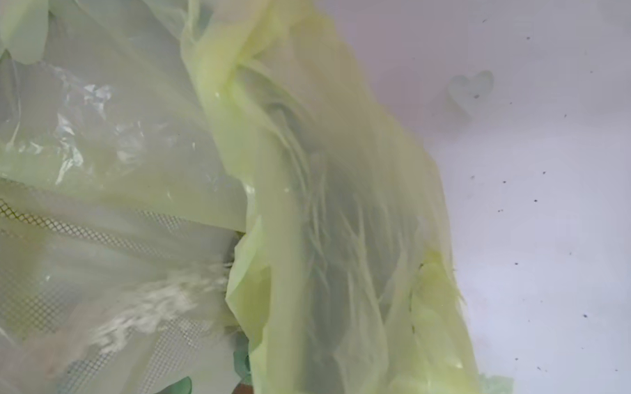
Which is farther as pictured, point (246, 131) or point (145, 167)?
point (145, 167)

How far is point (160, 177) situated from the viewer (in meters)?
0.258

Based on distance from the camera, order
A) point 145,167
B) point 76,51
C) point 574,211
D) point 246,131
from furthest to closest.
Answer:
point 574,211 → point 145,167 → point 76,51 → point 246,131

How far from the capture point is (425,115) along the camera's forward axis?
393mm

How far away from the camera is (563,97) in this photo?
1.166 feet

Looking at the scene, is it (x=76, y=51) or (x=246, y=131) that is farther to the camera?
(x=76, y=51)

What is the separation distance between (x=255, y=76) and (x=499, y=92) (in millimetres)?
289

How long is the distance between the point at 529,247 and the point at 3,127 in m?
0.339

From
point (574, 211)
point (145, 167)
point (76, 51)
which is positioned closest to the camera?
point (76, 51)

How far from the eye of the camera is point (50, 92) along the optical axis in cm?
20.9

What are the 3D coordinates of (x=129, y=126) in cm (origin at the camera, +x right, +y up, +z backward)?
(-9.4, 3.3, -23.1)

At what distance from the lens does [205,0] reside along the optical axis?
0.139 meters

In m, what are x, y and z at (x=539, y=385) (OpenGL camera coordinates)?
(0.156, -0.124, -0.335)

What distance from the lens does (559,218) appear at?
345 millimetres

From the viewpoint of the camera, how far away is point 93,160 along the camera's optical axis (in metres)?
0.241

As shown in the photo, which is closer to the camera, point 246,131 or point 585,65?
point 246,131

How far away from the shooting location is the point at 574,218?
0.341 meters

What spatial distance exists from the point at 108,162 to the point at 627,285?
1.097ft

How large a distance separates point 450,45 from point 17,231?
336 mm

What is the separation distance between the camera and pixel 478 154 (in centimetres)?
37.2

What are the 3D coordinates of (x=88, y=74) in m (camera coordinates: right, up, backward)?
(-0.102, 0.051, -0.205)

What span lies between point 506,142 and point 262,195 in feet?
0.936

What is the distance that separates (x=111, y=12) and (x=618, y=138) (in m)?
0.327
